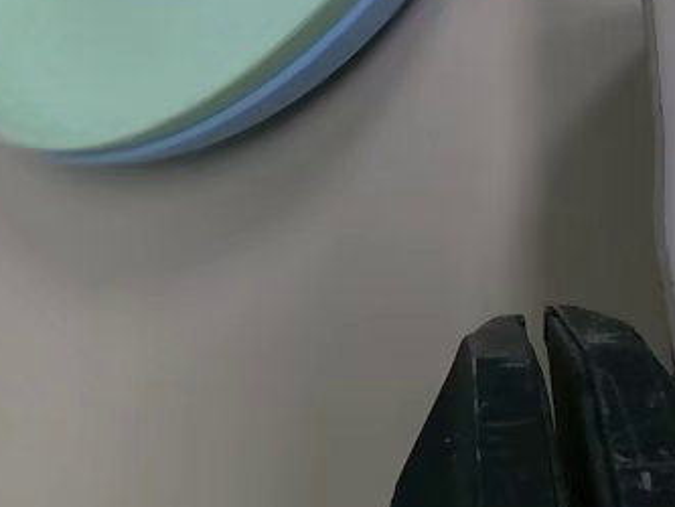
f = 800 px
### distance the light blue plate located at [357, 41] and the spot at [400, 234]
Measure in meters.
0.044 metres

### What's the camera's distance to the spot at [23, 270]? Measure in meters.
0.227 metres

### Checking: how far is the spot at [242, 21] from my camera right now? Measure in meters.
0.200 metres

